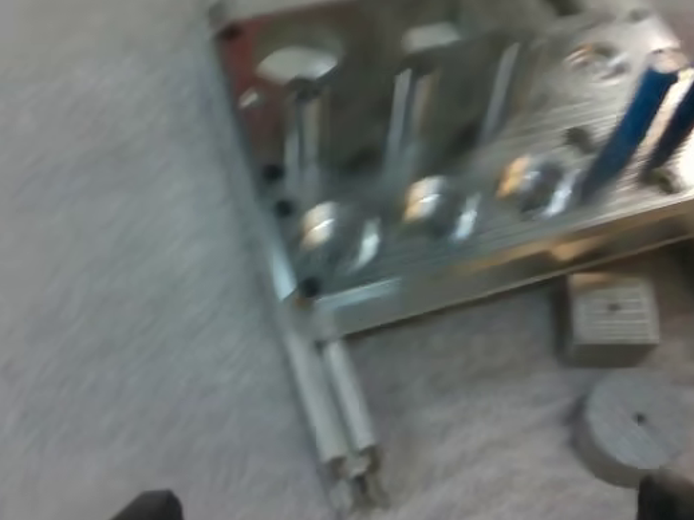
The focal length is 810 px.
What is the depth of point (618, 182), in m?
0.393
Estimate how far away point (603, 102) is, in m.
0.417
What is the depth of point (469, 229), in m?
0.374
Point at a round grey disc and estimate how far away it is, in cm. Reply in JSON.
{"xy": [634, 420], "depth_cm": 36.5}
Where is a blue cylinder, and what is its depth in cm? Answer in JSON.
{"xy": [663, 67], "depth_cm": 37.6}
